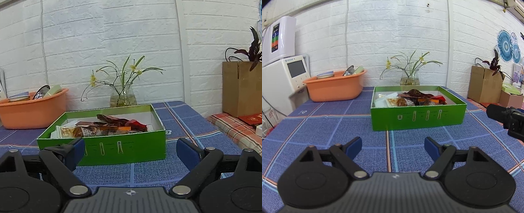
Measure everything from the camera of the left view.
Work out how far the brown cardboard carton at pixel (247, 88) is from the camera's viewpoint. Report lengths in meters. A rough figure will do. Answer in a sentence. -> In this image, the depth of the brown cardboard carton at pixel (247, 88) is roughly 0.65 meters.
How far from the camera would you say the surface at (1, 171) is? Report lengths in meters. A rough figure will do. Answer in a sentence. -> The surface at (1, 171) lies at roughly 0.06 meters from the camera.
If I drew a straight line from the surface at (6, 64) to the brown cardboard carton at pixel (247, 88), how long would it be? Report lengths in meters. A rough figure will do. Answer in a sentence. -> The distance separating the surface at (6, 64) and the brown cardboard carton at pixel (247, 88) is roughly 1.24 meters.
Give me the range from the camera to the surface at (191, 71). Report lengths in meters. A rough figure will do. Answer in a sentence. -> The surface at (191, 71) lies at roughly 0.79 meters from the camera.
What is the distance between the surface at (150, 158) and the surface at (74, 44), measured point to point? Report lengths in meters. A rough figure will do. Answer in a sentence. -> The surface at (150, 158) and the surface at (74, 44) sit about 0.65 meters from each other.
